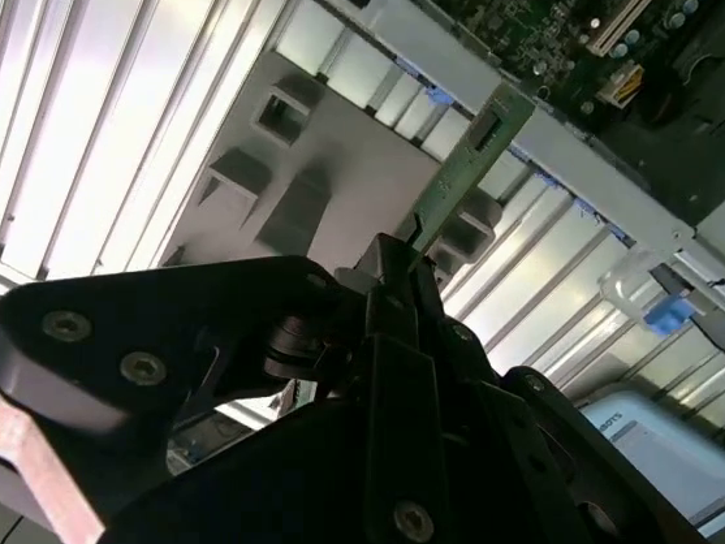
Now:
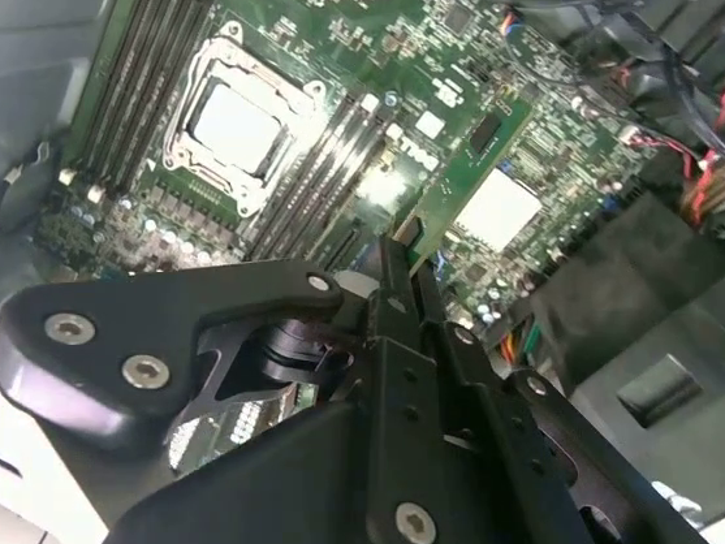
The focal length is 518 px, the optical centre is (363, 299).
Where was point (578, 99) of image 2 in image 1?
out of view
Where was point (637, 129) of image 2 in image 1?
out of view
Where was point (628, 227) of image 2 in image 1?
out of view
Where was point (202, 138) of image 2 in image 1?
out of view
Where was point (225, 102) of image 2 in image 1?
out of view
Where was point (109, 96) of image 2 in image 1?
out of view
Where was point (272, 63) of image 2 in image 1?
out of view
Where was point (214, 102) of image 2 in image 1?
out of view
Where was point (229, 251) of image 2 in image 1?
out of view
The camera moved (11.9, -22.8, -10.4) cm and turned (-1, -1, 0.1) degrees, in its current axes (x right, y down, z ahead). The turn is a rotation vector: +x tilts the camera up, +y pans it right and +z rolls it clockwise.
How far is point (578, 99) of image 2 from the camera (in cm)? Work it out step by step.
Match in image 1: out of view, so can't triangulate
Depth by eye ≈ 29.6 cm
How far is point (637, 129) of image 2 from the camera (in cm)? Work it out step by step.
Match in image 1: out of view, so can't triangulate
Depth by eye ≈ 29.6 cm
